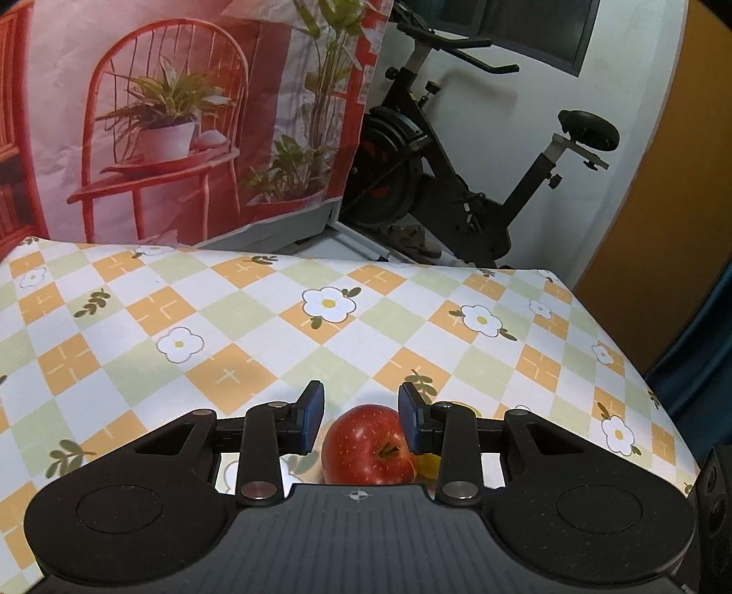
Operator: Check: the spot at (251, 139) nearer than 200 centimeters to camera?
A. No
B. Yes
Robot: B. Yes
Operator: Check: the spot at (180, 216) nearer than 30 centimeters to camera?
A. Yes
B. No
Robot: B. No
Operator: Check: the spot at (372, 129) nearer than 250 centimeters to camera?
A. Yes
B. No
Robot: A. Yes
